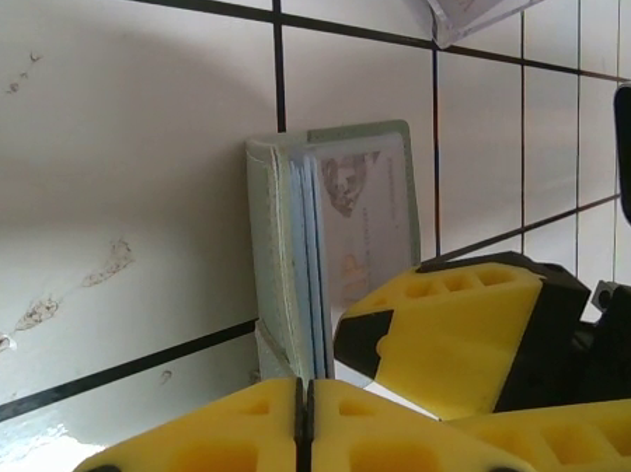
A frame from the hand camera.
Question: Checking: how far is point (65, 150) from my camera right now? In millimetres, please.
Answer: 132mm

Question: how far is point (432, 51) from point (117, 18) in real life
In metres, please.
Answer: 0.157m

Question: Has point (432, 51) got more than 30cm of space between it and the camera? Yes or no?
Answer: No

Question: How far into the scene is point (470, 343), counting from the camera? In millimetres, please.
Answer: 171mm

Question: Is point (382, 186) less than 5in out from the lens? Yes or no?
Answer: No

